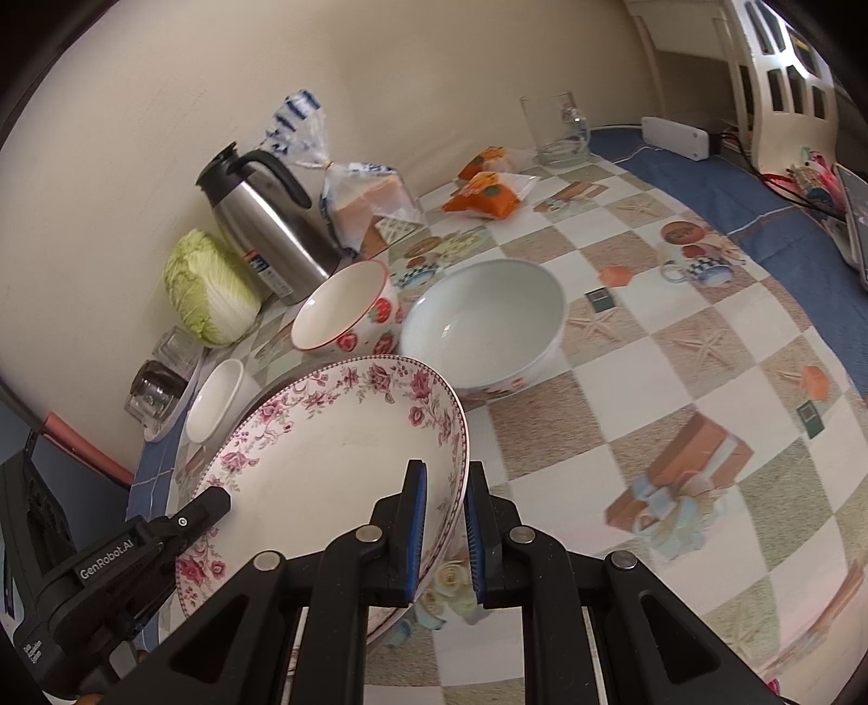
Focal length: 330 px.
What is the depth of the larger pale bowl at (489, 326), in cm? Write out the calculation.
Real size ≈ 11.0 cm
Edges: (435, 283), (554, 370)
Size in pixels = sqrt((554 - 435)^2 + (370 - 283)^2) = 147 px
Depth = focal length * real size / size in pixels = 330 * 11.0 / 147 = 24.7 cm
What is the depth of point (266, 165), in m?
0.323
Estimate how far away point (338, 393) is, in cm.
20.1
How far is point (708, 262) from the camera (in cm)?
20.8
